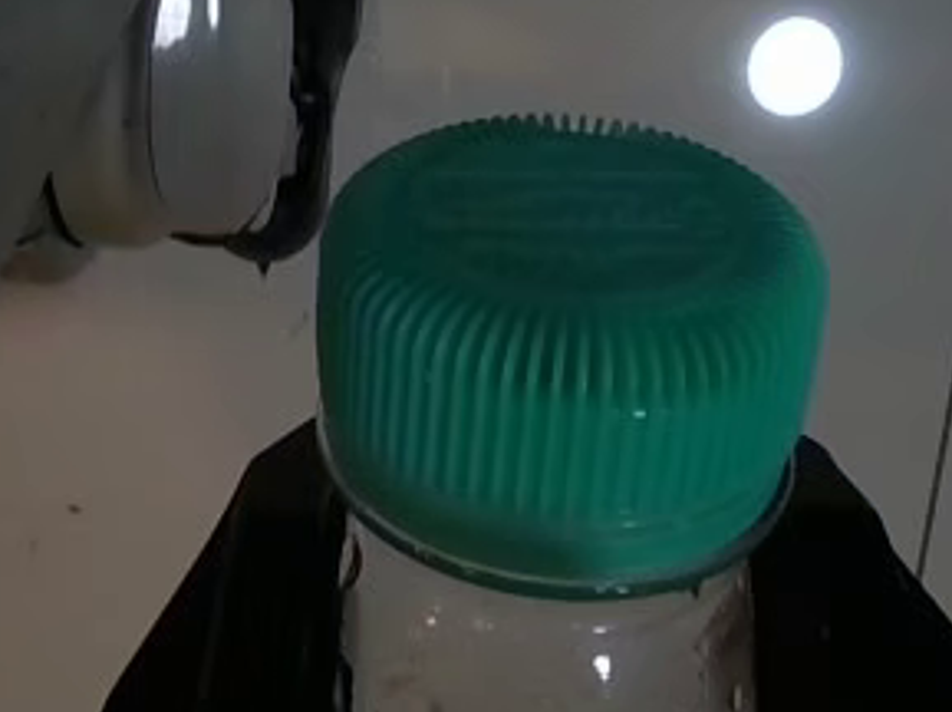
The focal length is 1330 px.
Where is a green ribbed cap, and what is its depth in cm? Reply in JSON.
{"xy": [574, 314], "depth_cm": 6.7}
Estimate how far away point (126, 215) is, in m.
0.290
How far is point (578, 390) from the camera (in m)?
0.067
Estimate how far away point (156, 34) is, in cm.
26.1
